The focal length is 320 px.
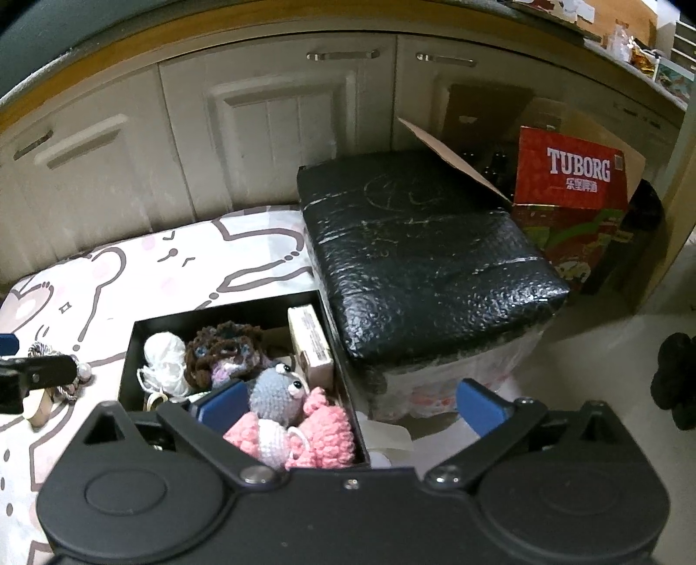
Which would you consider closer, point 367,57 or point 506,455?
point 506,455

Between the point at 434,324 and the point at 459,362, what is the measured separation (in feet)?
0.16

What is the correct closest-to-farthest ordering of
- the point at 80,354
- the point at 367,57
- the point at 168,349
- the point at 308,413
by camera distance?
the point at 308,413 < the point at 168,349 < the point at 80,354 < the point at 367,57

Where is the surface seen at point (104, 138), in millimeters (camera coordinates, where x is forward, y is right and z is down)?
(349, -398, -259)

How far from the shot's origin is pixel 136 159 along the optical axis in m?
0.40

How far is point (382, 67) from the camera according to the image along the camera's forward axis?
0.40 metres

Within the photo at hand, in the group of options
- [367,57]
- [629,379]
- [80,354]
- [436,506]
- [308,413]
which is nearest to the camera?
[436,506]

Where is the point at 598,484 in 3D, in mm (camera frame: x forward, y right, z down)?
(42, 48, 36)

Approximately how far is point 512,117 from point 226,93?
1.614 feet

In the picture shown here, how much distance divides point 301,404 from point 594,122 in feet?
2.18

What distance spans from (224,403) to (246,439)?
4.99 inches

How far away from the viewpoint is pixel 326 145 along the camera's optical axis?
19.00 inches

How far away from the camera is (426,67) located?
406mm

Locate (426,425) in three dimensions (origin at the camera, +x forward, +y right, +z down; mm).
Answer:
(450, 105, 183)

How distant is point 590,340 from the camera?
1.815 feet

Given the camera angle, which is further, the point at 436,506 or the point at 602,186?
the point at 602,186

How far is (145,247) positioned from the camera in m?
0.47

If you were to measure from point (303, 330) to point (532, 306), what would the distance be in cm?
22.1

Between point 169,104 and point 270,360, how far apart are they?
401 millimetres

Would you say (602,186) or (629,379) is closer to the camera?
(602,186)

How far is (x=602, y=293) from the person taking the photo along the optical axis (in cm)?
63.9

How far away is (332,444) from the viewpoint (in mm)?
216

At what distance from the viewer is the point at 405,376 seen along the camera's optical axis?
0.28 metres
